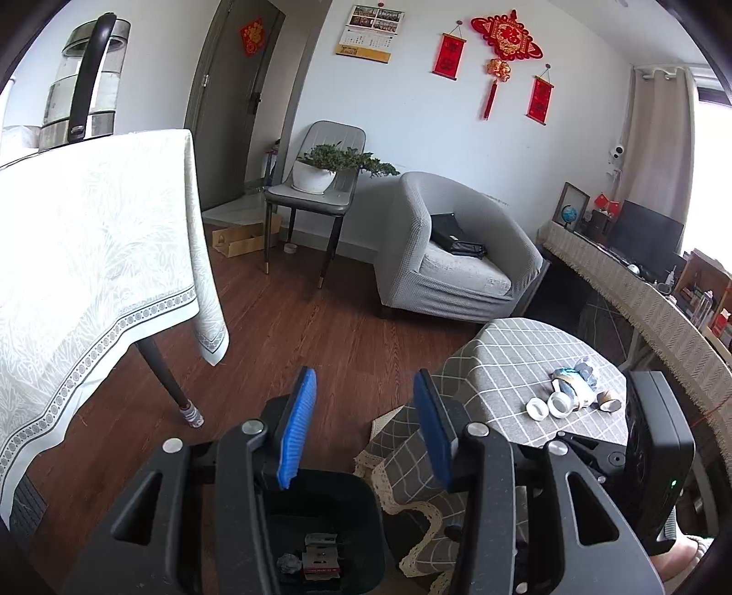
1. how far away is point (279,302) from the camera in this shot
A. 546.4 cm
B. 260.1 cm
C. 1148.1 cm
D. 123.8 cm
D
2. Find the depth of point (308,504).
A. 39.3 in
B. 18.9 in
B
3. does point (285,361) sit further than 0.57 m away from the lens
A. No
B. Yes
B
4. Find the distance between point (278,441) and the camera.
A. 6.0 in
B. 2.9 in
B
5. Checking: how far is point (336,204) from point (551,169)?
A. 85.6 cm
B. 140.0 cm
B
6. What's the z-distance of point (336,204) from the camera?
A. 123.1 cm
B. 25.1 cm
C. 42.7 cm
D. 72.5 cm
A
